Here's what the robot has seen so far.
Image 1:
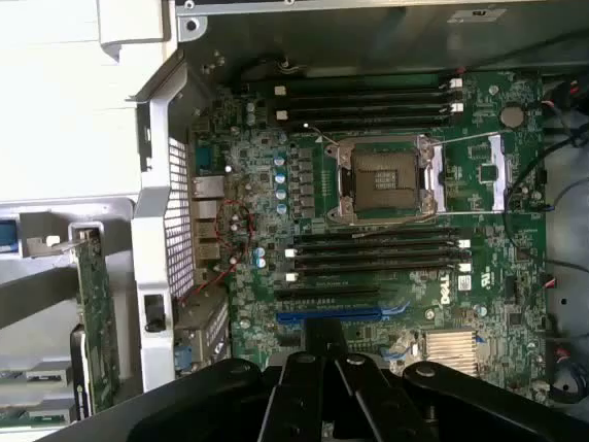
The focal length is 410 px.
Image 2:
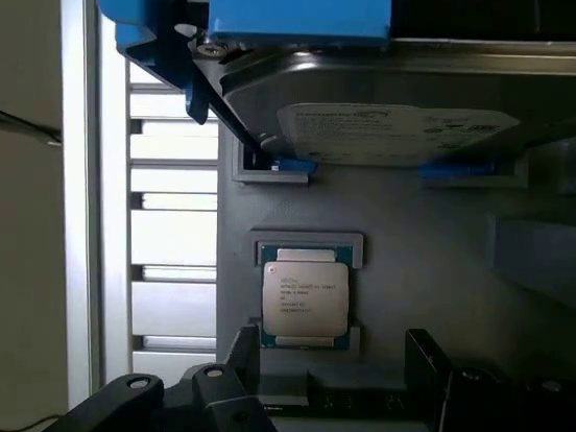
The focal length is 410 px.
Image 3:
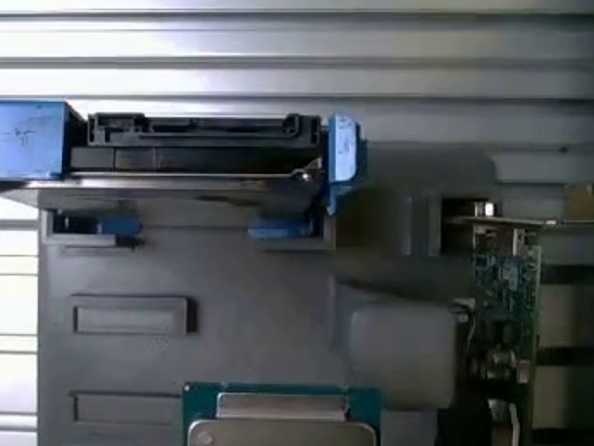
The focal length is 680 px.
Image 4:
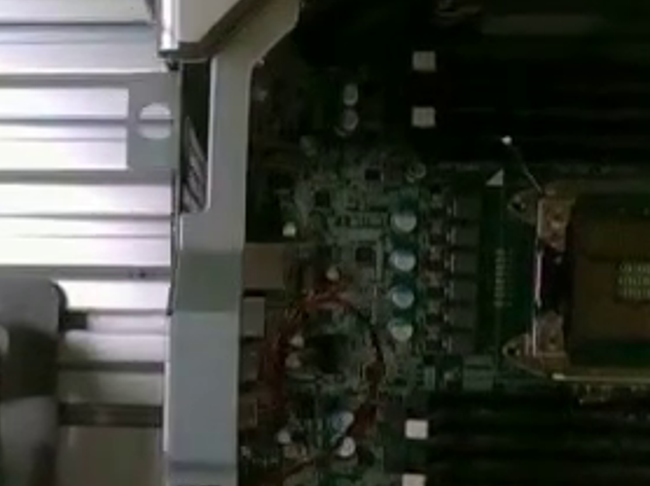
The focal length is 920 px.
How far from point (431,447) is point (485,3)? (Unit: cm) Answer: 16.5 centimeters.
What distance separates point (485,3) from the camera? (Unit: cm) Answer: 35.6 centimeters.
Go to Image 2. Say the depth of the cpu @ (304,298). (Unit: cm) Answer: 19.6 centimeters.
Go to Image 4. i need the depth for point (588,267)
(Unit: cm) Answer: 37.2 centimeters.
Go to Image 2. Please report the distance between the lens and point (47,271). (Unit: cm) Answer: 106.0 centimeters.
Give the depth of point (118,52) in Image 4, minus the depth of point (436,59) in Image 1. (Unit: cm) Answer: 5.3 centimeters.
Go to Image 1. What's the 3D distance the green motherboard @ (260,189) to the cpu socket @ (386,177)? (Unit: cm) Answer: 11.2 centimeters.
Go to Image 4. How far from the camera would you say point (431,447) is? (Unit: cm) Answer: 35.9 centimeters.
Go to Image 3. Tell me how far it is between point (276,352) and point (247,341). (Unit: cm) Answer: 1.5 centimeters.
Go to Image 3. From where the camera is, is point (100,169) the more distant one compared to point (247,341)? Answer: Nope.
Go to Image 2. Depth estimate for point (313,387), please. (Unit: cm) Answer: 21.4 centimeters.
